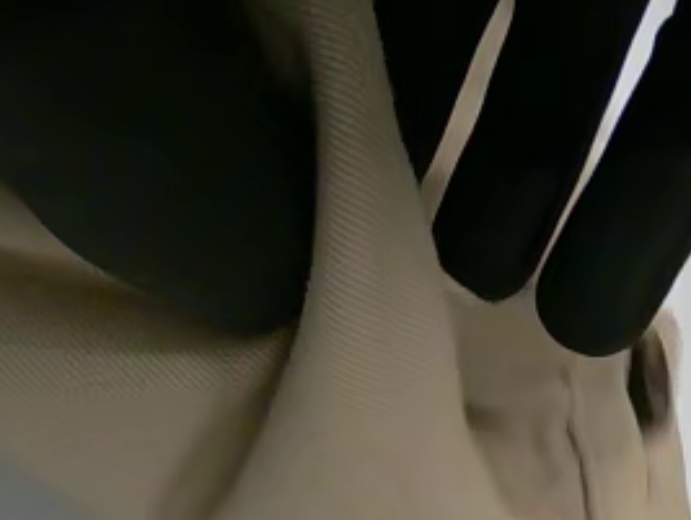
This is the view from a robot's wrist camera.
From the look of it, the point at (x=562, y=301) is 0.129 m from the camera.
The depth of the point at (x=596, y=272) is 0.127 m.
The point at (x=612, y=213) is at a depth of 0.127 m.
The z-distance from the camera to the point at (x=518, y=260) is 0.136 m.
The distance between the lens and the point at (x=117, y=306) is 0.126 m.
The estimated distance from the point at (x=596, y=272) to the point at (x=689, y=40) is 0.031 m.
As the crow flies, the point at (x=58, y=291) to the point at (x=562, y=301) is 0.062 m.
